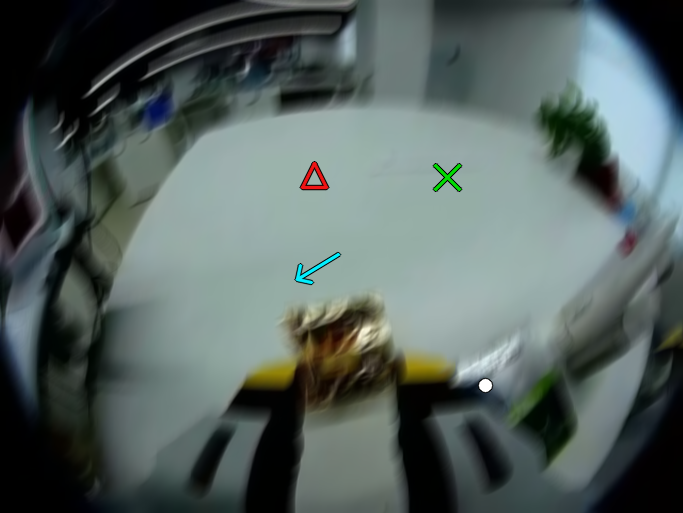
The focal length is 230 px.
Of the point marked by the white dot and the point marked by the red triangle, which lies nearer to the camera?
the point marked by the white dot
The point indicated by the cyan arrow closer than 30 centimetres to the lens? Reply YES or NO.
YES
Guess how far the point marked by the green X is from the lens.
35 centimetres
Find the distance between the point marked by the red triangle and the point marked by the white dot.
35 centimetres
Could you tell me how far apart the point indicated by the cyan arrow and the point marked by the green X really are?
31 centimetres
